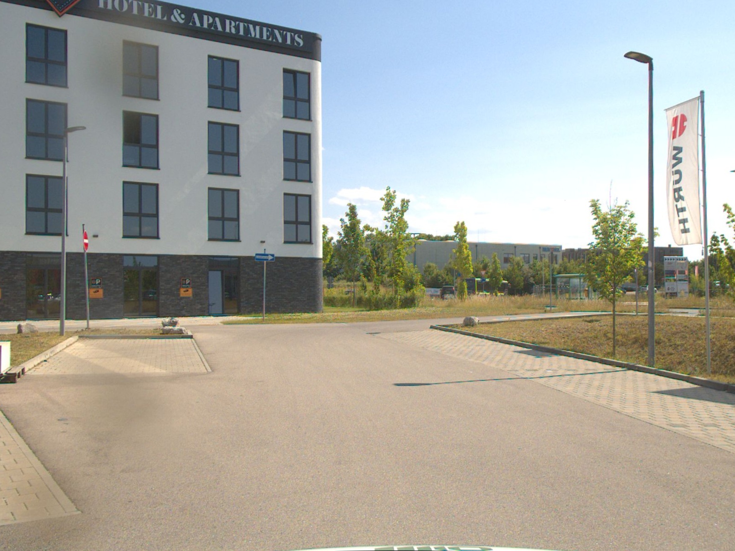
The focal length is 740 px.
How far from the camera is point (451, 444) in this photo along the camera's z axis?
715 centimetres

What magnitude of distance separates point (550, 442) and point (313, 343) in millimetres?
13820

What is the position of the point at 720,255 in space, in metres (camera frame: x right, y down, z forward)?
(8.34, -0.46, 17.25)

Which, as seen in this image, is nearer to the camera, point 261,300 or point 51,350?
point 51,350

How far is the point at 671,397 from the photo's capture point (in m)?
10.6

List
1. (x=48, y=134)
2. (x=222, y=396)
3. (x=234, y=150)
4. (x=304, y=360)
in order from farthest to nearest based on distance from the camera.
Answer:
(x=234, y=150)
(x=48, y=134)
(x=304, y=360)
(x=222, y=396)

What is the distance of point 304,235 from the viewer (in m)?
40.5

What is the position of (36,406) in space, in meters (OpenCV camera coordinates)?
(-4.04, 1.52, 9.23)

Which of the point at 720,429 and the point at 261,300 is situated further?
the point at 261,300

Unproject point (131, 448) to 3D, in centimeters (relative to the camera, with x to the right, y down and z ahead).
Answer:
(-212, 148, 677)

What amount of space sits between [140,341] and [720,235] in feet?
50.0

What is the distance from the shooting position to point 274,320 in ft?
110

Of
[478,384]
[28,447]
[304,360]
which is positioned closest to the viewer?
[28,447]

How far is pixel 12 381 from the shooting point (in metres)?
11.6

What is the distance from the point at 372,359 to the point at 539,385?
493 centimetres

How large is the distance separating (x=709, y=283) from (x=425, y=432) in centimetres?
1513

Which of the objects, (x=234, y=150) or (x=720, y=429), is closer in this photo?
(x=720, y=429)

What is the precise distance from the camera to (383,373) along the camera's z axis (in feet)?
42.9

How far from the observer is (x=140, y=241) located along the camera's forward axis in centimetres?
3545

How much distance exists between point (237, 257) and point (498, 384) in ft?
91.6

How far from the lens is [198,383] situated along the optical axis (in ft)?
38.0

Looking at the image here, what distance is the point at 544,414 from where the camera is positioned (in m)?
8.96

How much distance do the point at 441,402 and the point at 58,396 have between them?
5126mm
